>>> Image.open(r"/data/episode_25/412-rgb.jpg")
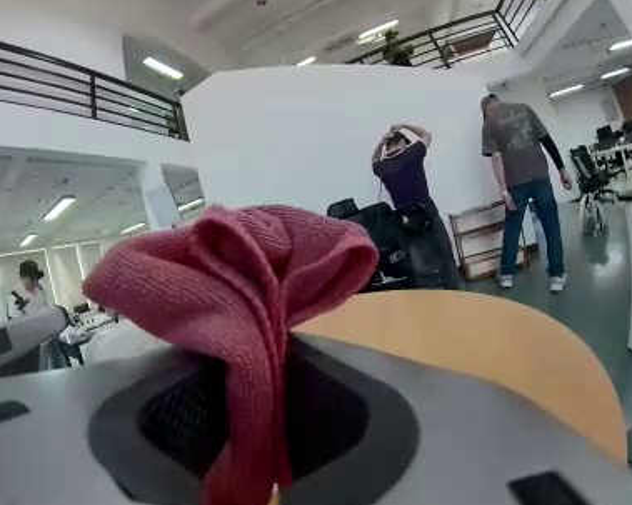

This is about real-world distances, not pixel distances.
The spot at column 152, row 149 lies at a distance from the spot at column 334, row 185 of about 237 centimetres.
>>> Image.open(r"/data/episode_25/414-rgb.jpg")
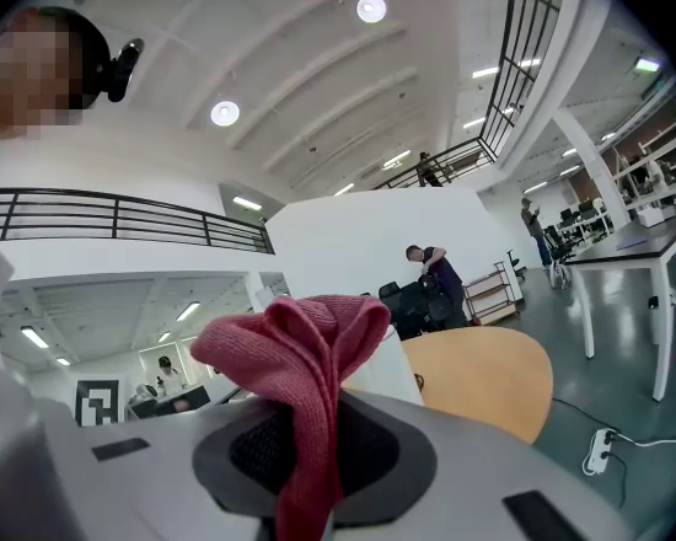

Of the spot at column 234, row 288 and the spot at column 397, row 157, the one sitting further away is the spot at column 397, row 157.
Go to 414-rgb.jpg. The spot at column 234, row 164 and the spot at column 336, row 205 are 325 centimetres apart.
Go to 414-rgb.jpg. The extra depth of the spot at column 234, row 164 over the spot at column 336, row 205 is 76 centimetres.
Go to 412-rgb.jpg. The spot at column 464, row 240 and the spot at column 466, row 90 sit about 163 centimetres from each other.
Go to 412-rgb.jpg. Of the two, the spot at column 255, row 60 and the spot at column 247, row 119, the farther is the spot at column 255, row 60.
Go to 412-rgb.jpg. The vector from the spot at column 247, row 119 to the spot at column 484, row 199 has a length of 301 centimetres.
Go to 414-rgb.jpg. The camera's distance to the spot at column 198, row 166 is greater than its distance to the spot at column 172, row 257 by 127 centimetres.
